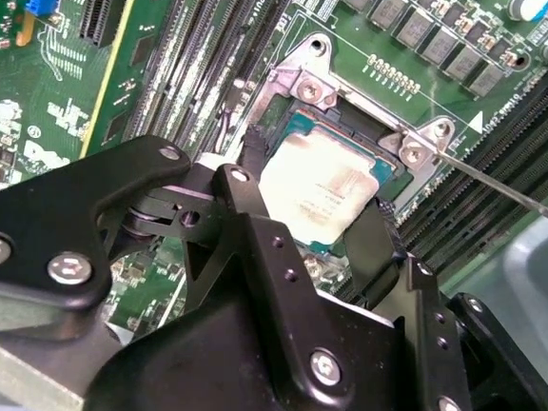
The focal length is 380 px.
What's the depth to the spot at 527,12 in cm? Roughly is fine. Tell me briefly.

11 centimetres or so.

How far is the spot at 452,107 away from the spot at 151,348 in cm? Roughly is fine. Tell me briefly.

Straight line: 13 centimetres.

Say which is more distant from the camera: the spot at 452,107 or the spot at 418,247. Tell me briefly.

The farther one is the spot at 418,247.

